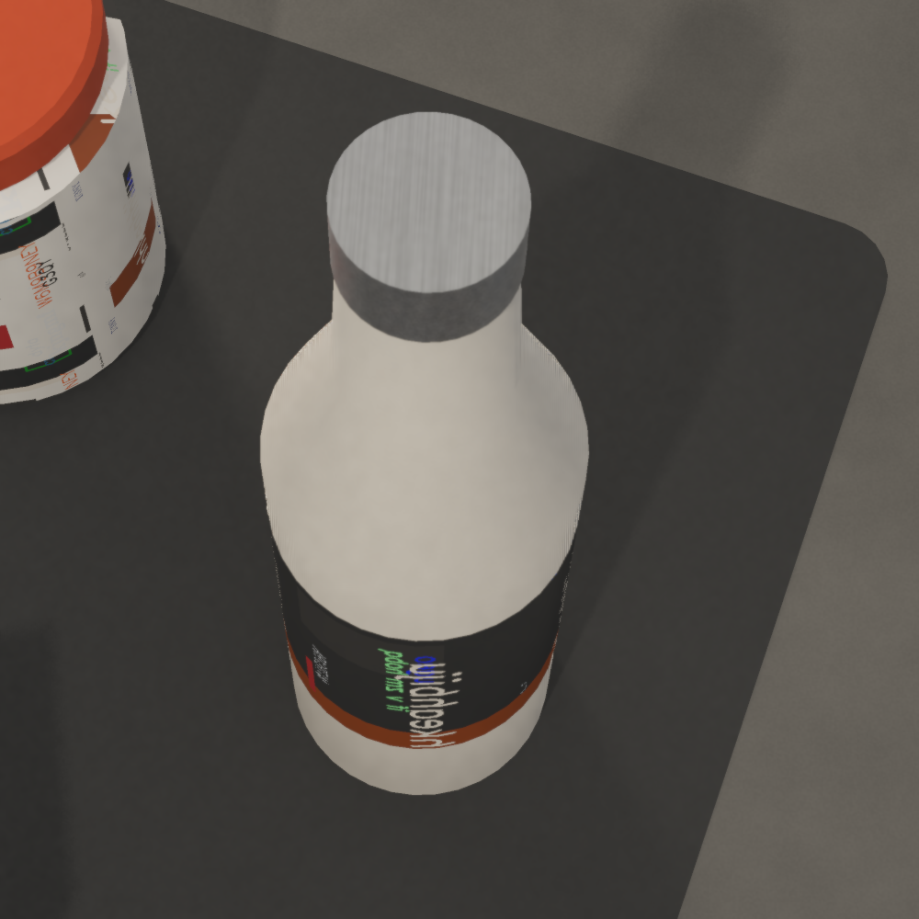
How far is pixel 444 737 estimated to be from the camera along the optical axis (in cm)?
51.0

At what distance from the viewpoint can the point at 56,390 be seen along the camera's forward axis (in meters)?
0.58

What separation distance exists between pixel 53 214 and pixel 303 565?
0.12 metres

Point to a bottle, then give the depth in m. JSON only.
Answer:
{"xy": [424, 468], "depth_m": 0.400}

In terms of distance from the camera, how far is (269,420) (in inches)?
17.06

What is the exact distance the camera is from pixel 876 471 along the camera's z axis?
0.59 metres

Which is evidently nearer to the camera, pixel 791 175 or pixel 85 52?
pixel 85 52

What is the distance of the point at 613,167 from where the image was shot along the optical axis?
0.62m

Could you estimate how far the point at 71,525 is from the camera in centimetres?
57.7

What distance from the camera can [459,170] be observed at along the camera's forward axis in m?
0.35

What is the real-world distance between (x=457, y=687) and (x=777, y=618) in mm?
121

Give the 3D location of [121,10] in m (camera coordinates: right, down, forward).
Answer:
(-0.089, -0.118, 0.632)

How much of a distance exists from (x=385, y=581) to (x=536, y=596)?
39 mm

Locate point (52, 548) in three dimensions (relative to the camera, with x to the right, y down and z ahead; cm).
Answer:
(-9.7, 2.1, 57.5)

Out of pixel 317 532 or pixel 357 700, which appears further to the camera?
pixel 357 700

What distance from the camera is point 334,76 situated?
626 mm

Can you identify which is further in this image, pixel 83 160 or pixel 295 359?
pixel 83 160

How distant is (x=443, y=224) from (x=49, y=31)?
0.581 feet
